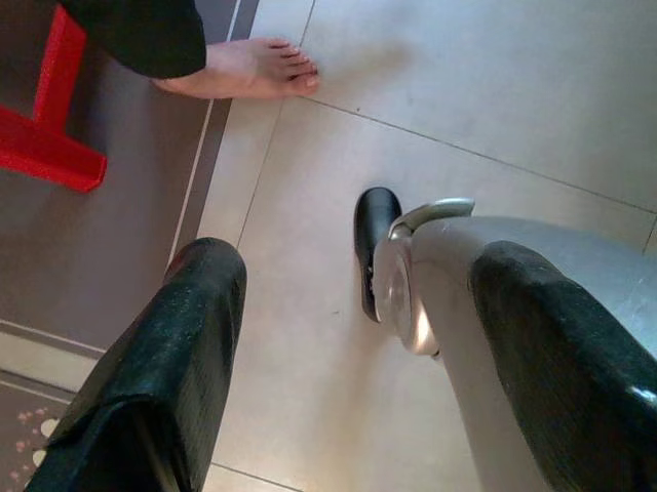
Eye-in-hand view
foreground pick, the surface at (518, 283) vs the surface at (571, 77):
The surface at (518, 283)
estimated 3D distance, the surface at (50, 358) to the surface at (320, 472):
0.461 metres
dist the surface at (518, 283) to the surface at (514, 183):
0.598 metres
